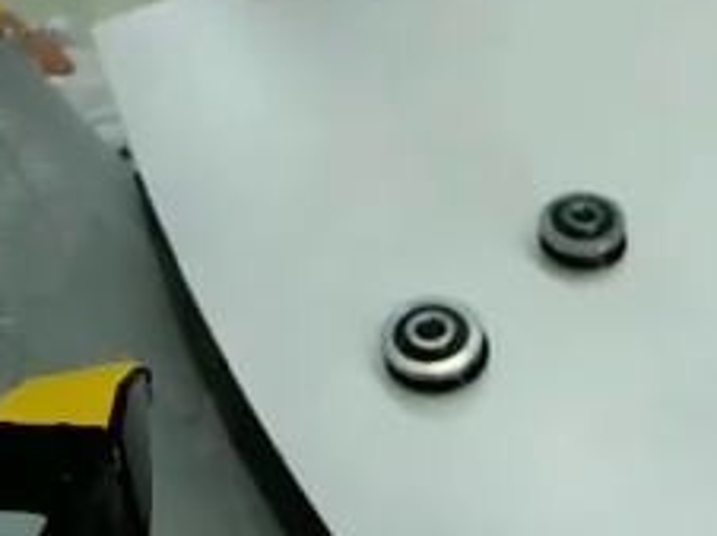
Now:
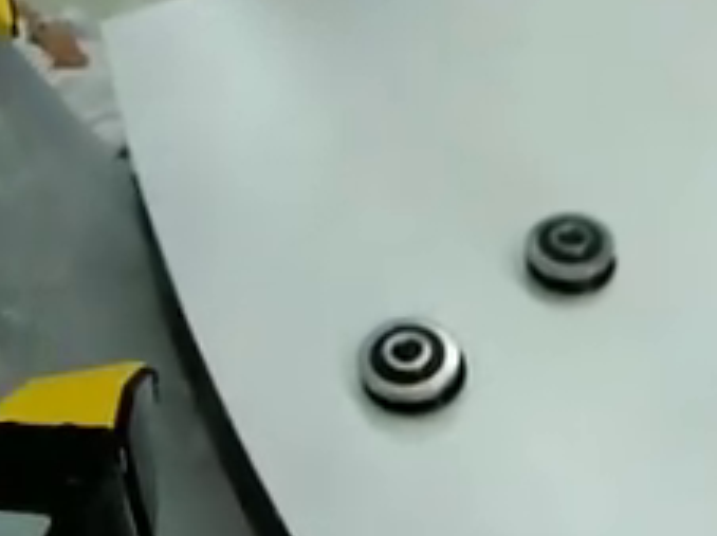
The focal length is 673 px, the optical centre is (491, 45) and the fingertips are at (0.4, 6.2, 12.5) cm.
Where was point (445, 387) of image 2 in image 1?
[468, 366]
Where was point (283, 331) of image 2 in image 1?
[300, 316]
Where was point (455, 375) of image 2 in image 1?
[478, 354]
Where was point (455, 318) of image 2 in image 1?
[474, 298]
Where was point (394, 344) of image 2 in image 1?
[417, 323]
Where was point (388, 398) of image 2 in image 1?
[412, 377]
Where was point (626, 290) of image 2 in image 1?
[637, 268]
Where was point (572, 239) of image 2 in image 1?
[584, 217]
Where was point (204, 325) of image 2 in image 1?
[217, 315]
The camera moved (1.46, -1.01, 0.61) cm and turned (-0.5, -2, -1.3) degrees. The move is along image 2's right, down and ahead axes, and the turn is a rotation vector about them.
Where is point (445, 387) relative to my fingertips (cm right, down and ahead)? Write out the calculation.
In image 1: (468, 366)
Lens distortion: too large to triangulate
Estimated depth ~ 24.0 cm
Right of the camera ~ -1.8 cm
Down from the camera ~ 13.4 cm
From the fingertips = (right, down, depth) - fingertips = (-1.8, 13.4, 24.0) - (0.4, 6.2, 12.5) = (-2.2, 7.2, 11.5) cm
Would the fingertips close on that exact spot? no
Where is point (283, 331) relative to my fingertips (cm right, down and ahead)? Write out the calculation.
In image 1: (300, 316)
Lens distortion: too large to triangulate
Estimated depth ~ 28.0 cm
Right of the camera ~ -9.5 cm
Down from the camera ~ 13.2 cm
From the fingertips = (right, down, depth) - fingertips = (-9.5, 13.2, 28.0) - (0.4, 6.2, 12.5) = (-9.9, 7.0, 15.5) cm
Would the fingertips close on that exact spot? no
